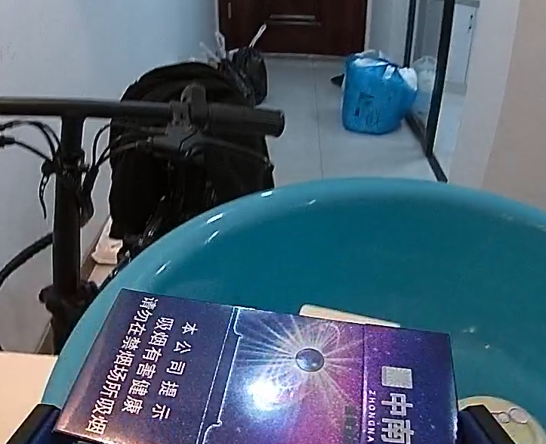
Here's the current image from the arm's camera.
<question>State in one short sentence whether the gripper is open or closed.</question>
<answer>The gripper is open, with its two dark fingertips spread apart at the bottom corners of the view.</answer>
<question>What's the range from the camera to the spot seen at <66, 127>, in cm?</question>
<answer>45.8 cm</answer>
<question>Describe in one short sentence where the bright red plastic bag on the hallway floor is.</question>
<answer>The plastic bag on the hallway floor is blue, not red, and it stands on the right near the glass partition.</answer>
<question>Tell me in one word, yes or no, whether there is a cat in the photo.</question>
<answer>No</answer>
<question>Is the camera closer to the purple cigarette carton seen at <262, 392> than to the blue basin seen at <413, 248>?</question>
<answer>Yes</answer>
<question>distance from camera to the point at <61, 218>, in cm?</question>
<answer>50.1 cm</answer>
